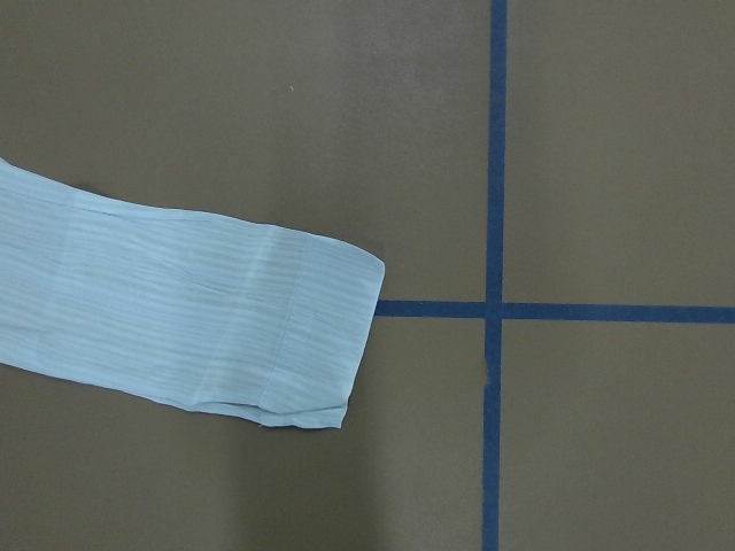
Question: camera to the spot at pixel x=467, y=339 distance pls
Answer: It's roughly 12.8 inches from the lens.

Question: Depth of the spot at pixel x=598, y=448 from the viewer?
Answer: Roughly 12.5 inches from the viewpoint.

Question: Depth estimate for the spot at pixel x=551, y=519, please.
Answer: Around 12.5 inches.

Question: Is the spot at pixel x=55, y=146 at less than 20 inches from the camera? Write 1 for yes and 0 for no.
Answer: 1

